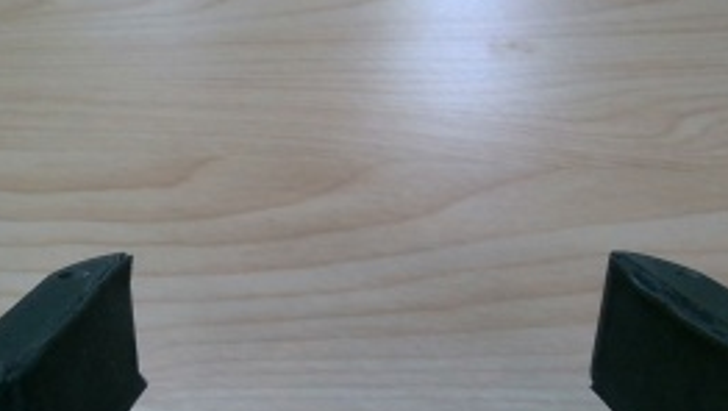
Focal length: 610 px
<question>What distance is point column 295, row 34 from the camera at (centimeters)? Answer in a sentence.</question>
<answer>The depth of point column 295, row 34 is 24 centimeters.</answer>
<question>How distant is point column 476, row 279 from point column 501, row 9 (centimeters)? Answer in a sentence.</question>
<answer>The 3D distance between point column 501, row 9 and point column 476, row 279 comes to 13 centimeters.</answer>
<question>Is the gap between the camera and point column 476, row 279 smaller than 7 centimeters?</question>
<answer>No.</answer>
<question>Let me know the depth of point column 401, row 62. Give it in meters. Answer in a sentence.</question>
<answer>The camera is separated from point column 401, row 62 by 0.23 meters.</answer>
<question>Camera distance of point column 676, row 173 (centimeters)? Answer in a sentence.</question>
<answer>The range from the camera to point column 676, row 173 is 19 centimeters.</answer>
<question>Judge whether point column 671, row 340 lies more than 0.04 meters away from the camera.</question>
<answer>Yes.</answer>
